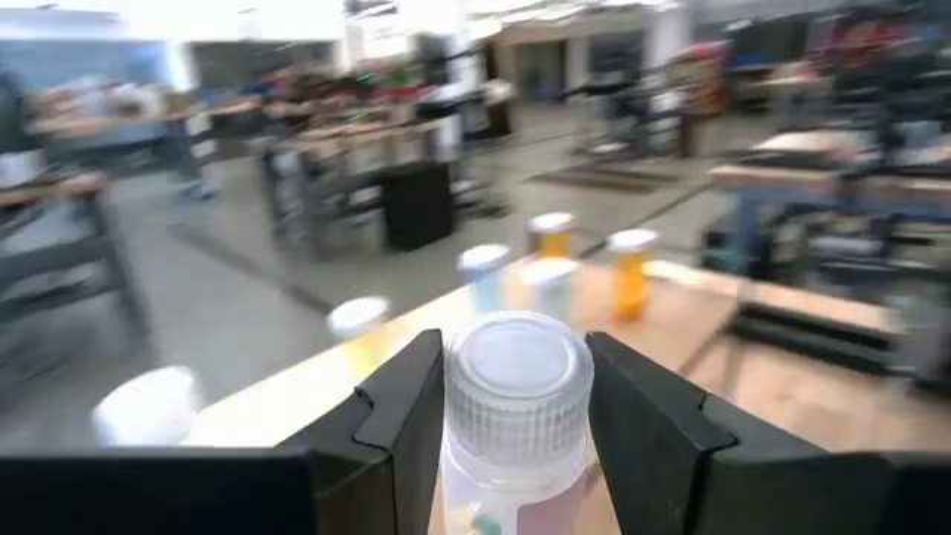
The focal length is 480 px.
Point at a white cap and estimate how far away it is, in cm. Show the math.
Location: (520, 366)
Endpoints: (520, 312), (520, 462)
Size in pixels = 462 - 312 = 150 px
Real size ≈ 3.1 cm
Depth = focal length × real size / size in pixels = 480 × 3.1 / 150 = 9.9 cm
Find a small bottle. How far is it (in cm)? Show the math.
Location: (629, 242)
Endpoints: (619, 320), (634, 229)
Size in pixels = √((634 - 619)² + (320 - 229)²) = 92 px
Real size ≈ 6.7 cm
Depth = focal length × real size / size in pixels = 480 × 6.7 / 92 = 35.0 cm
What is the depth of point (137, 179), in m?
4.578
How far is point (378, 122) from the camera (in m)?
3.701
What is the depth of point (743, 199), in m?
1.495
